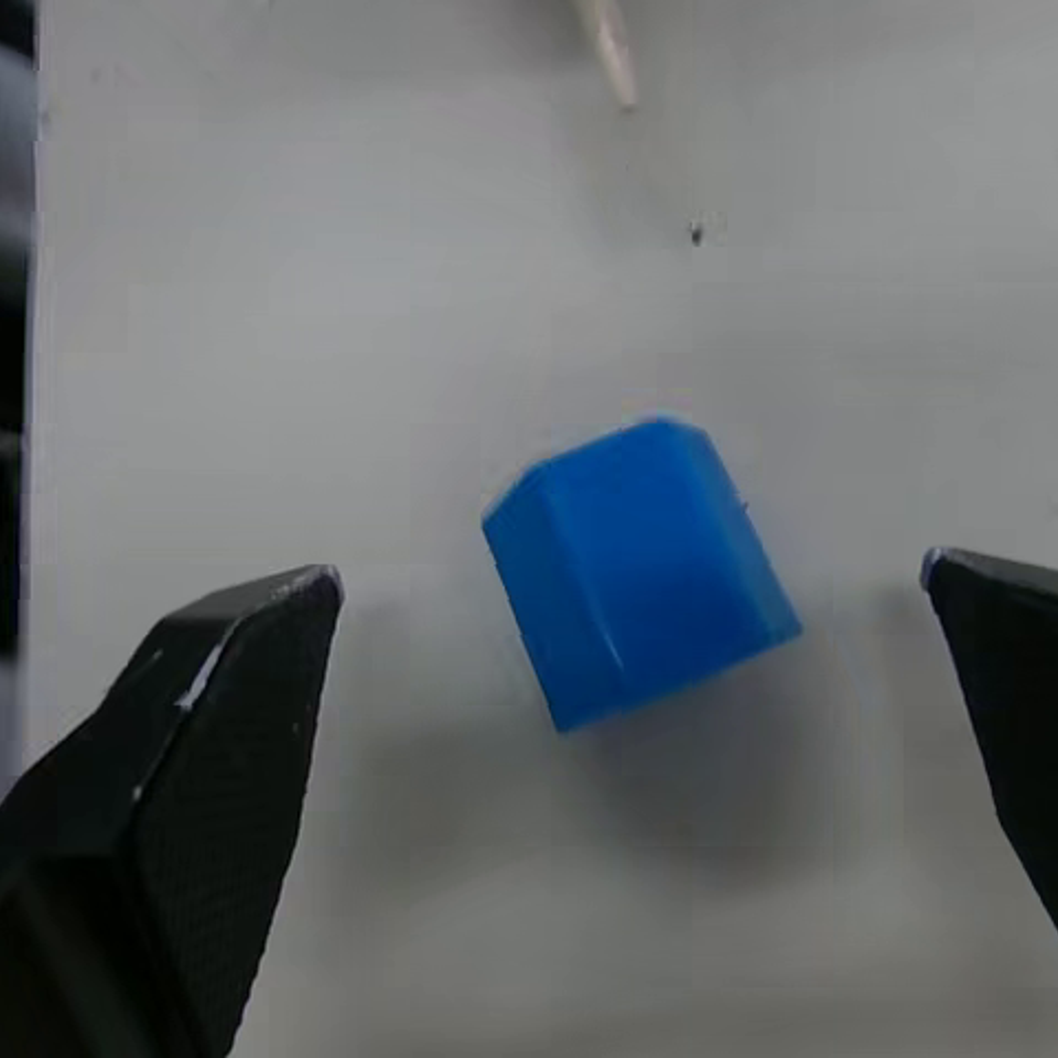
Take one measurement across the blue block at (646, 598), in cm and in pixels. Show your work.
Real size ≈ 3.0 cm
Edges: (586, 446), (682, 687)
Apparent size = √((682 − 586)² + (687 − 446)²) = 259 px
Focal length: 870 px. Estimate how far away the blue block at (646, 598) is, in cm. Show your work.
Distance from the camera = focal length × real size ÷ apparent size = 870 × 3.0 ÷ 259 = 10.1 cm
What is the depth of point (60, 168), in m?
0.147
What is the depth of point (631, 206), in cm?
13.6
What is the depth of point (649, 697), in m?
0.092
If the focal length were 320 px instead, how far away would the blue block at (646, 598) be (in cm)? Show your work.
Distance from the camera = focal length × real size ÷ apparent size = 320 × 3.0 ÷ 259 = 3.7 cm
